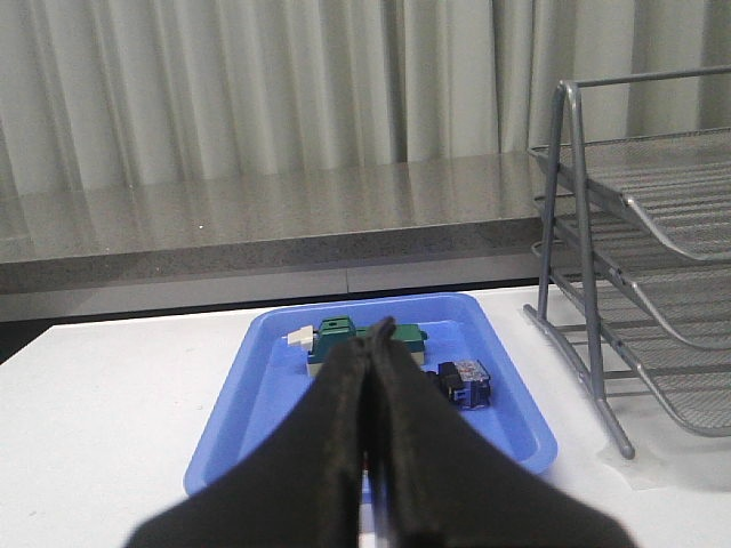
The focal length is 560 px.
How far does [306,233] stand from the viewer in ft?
2.467

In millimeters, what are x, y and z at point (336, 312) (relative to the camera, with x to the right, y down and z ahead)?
(-36, 76, 665)

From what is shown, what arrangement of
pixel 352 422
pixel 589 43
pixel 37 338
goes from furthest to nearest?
1. pixel 589 43
2. pixel 37 338
3. pixel 352 422

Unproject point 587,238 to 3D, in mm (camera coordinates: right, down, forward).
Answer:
(176, -8, 447)

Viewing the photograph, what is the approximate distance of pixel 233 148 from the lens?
1.301 m

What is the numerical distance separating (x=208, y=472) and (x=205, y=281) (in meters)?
0.385

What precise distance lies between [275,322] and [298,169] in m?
0.716

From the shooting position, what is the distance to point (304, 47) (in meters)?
1.218

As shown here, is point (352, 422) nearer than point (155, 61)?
Yes

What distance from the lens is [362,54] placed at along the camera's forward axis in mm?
1222

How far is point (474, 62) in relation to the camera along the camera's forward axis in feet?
3.935

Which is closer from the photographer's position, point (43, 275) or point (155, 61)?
point (43, 275)

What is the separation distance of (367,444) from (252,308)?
68.5 cm

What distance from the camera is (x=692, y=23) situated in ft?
3.852

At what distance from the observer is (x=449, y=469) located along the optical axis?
7.1cm

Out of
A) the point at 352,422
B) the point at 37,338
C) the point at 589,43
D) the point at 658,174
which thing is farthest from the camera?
the point at 589,43

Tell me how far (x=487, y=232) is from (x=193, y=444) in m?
0.436

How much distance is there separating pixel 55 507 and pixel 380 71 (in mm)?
1011

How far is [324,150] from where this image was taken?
4.161 ft

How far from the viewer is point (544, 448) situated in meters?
0.386

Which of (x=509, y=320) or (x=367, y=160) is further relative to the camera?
(x=367, y=160)

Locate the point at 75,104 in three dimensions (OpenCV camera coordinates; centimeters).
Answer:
(-63.4, -31.5, 123.3)

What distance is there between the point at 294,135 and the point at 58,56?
51.5 cm
